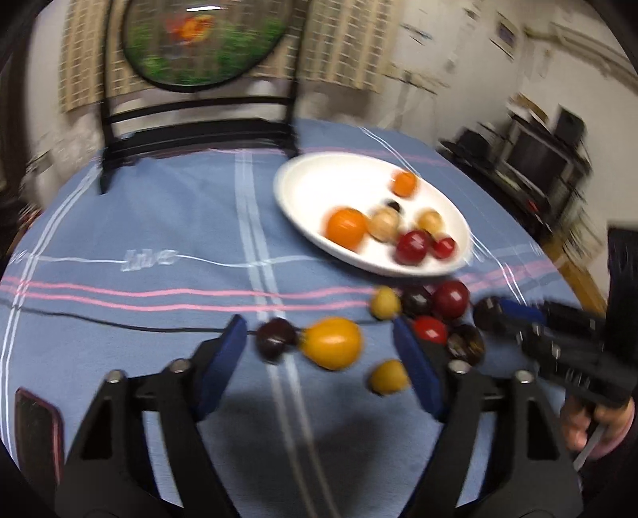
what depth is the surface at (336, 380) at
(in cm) 15.8 centimetres
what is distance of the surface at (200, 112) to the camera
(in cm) 82.5 centimetres
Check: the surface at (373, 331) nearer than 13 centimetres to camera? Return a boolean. False
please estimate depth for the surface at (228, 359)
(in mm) 86 millimetres
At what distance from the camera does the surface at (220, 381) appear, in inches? 3.0 inches
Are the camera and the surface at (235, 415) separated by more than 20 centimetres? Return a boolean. False
